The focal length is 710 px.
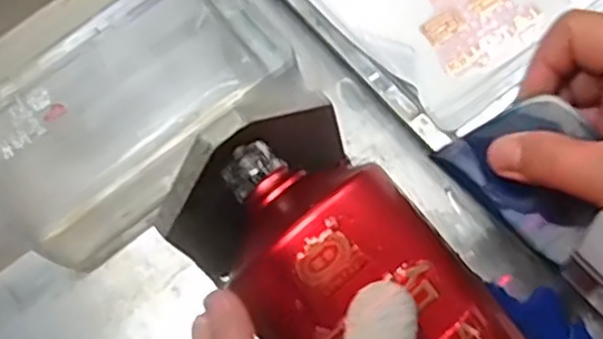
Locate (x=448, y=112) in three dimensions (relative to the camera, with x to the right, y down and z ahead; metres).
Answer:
(0.087, -0.034, 0.409)

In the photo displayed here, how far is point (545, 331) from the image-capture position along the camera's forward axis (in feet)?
1.059

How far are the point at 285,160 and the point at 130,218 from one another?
135 mm

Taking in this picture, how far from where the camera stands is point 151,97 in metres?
0.404

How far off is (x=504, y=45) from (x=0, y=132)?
0.292 m

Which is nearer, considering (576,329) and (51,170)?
(576,329)

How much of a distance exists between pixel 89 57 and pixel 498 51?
23.7cm

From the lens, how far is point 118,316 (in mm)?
407

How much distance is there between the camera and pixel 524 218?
314 mm

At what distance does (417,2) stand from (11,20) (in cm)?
28.2

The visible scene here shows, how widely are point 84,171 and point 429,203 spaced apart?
0.637 ft

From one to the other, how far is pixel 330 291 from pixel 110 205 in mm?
189

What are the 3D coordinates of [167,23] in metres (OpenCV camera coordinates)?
(-0.074, -0.082, 0.407)

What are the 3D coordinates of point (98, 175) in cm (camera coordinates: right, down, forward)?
(-11.1, 0.3, 40.0)

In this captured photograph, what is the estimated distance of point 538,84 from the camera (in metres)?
0.300

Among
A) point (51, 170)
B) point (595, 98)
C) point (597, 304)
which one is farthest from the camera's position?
point (51, 170)

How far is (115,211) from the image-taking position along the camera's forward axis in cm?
40.2

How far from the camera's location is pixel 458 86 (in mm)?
417

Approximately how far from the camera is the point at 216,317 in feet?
0.817

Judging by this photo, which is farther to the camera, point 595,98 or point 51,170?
point 51,170

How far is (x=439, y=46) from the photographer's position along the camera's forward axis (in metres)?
0.427

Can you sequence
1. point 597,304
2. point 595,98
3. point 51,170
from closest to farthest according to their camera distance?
point 595,98, point 597,304, point 51,170
